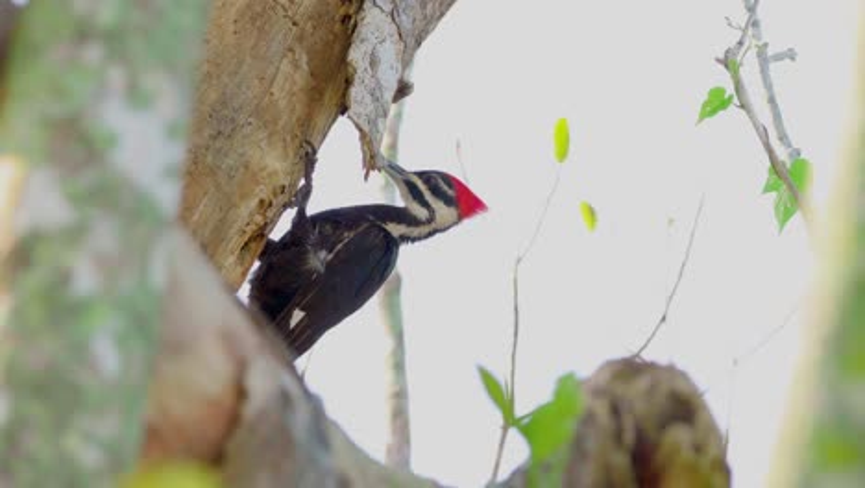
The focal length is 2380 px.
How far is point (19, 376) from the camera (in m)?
1.92
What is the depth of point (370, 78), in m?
3.19
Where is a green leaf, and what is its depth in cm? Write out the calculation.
Pixel: (553, 420)
Edges: (533, 461), (577, 379)
Size in pixels = √((577 − 533)² + (461 − 379)²) = 93 px
Actual size ≈ 8.5 cm
Distance from the camera = focal length × actual size ÷ size in pixels = 2380 × 8.5 ÷ 93 = 217.5 cm
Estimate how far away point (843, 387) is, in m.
1.82
